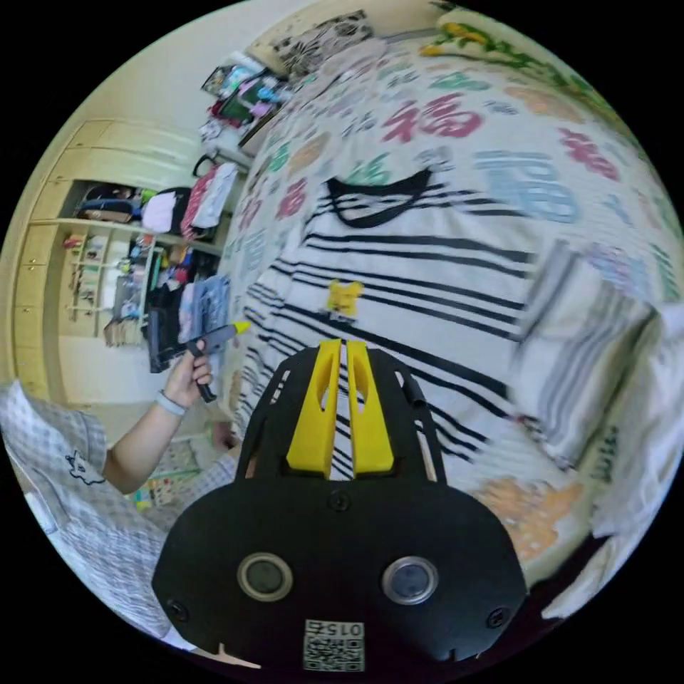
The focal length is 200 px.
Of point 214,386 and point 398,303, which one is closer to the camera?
point 398,303

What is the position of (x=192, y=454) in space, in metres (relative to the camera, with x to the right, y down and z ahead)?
(-1.376, 0.999, 1.398)

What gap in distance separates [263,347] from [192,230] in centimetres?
128.1

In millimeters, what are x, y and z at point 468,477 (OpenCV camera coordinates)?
(148, 151, 176)

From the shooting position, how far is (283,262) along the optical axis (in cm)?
40.9

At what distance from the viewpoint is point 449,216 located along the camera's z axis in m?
0.20

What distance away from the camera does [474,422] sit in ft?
0.59

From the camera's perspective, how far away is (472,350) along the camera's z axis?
187 mm

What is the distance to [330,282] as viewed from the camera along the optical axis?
0.32m

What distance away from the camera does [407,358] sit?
234 mm

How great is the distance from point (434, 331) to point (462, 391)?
0.241ft

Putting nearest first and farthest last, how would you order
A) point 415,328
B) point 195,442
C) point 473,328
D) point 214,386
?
point 473,328 → point 415,328 → point 214,386 → point 195,442

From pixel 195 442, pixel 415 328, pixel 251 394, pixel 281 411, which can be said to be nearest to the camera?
pixel 281 411

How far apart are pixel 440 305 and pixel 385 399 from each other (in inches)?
6.89

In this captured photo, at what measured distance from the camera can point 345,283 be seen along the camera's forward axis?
0.30 metres

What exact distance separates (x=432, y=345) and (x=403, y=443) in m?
0.18

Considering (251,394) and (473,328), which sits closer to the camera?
(473,328)

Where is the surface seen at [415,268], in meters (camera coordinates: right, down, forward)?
(0.093, -0.097, 0.228)

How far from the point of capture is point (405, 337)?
0.778 ft

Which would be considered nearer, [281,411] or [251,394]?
[281,411]

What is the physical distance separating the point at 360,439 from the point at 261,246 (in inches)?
22.22

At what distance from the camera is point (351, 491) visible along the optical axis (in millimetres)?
47

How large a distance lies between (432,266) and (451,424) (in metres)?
0.18
